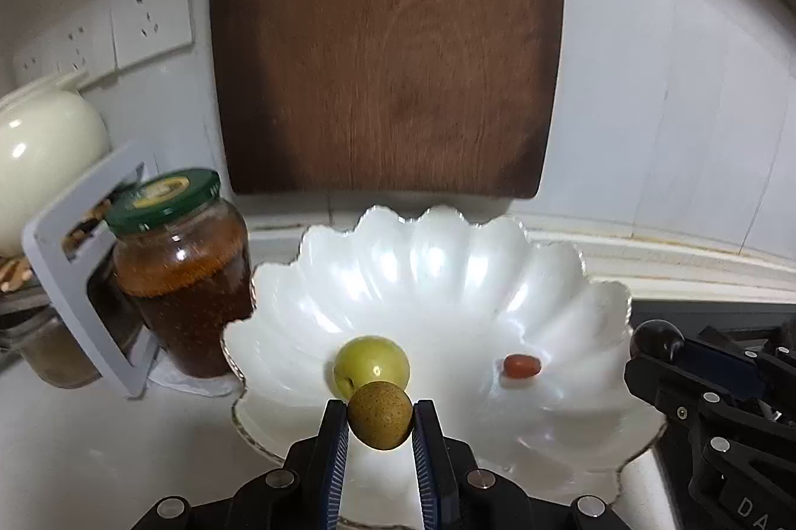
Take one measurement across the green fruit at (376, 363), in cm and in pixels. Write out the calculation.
Actual size: about 4.6 cm
Edge pixels: (333, 372), (406, 358)
Apparent size = sqrt((406 - 333)^2 + (372 - 358)^2) = 74 px
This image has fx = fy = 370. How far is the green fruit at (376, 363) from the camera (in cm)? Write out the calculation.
Depth = focal length * actual size / apparent size = 370 * 4.6 / 74 = 23.0 cm
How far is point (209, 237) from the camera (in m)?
0.209
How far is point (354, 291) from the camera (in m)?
0.304
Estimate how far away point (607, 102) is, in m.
0.247
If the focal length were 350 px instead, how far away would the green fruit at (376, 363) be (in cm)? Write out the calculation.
Depth = focal length * actual size / apparent size = 350 * 4.6 / 74 = 21.8 cm
